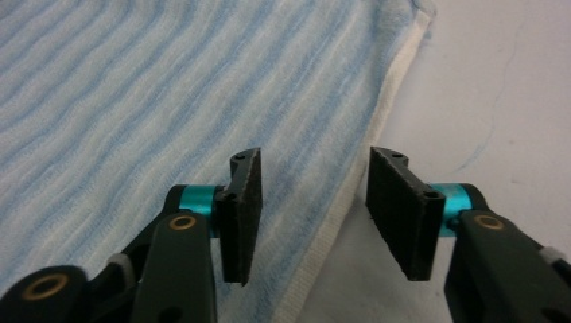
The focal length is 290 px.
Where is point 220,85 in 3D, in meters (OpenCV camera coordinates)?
(-0.031, -0.036, 0.138)

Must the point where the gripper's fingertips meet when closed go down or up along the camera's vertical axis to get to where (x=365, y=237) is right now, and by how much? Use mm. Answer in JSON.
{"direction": "down", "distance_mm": 21}

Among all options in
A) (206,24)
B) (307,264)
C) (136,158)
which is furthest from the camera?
(206,24)

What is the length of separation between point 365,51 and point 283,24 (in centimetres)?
4.4

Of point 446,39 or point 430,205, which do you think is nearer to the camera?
point 430,205

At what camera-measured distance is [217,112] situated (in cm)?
13.2

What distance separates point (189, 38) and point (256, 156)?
0.317 ft

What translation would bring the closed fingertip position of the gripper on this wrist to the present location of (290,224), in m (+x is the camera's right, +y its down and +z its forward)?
(-0.007, 0.017, -0.004)

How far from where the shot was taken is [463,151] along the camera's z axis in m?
0.112

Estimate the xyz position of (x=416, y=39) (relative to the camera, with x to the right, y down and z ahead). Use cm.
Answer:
(6.2, -5.7, 13.6)

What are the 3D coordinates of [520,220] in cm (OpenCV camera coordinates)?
(8.1, 2.0, 10.0)

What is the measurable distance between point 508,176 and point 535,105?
3.5 cm

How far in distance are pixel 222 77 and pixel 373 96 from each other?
0.230ft

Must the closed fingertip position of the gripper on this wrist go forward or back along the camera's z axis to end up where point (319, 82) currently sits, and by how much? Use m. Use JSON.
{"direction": "forward", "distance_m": 0.020}

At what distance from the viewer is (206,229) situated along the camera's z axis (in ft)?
0.217

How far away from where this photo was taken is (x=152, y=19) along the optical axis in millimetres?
162

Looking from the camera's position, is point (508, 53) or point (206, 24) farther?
point (206, 24)

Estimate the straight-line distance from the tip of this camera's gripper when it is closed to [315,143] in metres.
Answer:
0.017

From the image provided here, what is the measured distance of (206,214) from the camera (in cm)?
7.5

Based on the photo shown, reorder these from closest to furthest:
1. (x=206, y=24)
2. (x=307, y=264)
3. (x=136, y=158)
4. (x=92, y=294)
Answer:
(x=92, y=294), (x=307, y=264), (x=136, y=158), (x=206, y=24)

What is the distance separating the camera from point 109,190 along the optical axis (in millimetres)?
122

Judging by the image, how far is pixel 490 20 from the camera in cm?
13.6

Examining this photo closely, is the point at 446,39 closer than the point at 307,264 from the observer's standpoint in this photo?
No

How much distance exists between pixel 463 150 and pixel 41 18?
237 mm

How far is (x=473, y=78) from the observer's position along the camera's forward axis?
124 mm

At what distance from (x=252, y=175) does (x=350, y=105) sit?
0.205 feet

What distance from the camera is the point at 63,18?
171 mm
